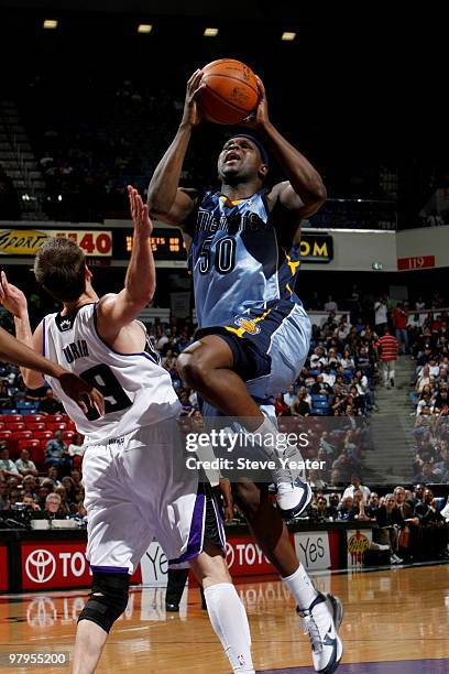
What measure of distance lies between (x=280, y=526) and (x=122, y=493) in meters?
0.97

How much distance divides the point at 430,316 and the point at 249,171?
78.2ft

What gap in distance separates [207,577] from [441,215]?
26591 mm

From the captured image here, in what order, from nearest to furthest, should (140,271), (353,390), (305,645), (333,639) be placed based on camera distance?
(140,271)
(333,639)
(305,645)
(353,390)

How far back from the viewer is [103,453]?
5254mm

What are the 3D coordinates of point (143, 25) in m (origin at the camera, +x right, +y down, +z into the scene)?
(-2.29, -8.81, 30.17)

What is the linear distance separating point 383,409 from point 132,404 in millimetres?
20439

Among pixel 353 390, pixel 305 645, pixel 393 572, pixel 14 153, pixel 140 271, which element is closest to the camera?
pixel 140 271

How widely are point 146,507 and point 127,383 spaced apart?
0.61 meters

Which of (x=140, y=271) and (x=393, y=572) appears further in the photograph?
(x=393, y=572)

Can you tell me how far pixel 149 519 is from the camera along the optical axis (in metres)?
5.29

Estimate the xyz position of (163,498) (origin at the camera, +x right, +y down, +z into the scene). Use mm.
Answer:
(-298, 788, 5203)

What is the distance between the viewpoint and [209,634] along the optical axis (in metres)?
9.68

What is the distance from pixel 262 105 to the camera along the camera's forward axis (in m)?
5.91

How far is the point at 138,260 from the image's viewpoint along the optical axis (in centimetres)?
484

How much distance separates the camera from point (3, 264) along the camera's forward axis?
26859mm

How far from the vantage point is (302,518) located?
54.7ft

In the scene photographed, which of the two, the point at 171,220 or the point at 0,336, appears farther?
the point at 171,220

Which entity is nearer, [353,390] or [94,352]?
[94,352]

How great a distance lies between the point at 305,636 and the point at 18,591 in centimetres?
579

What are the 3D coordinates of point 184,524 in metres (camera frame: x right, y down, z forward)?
(-0.20, 0.91, 5.17)

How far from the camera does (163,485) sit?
5211mm

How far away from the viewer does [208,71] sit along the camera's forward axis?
585cm
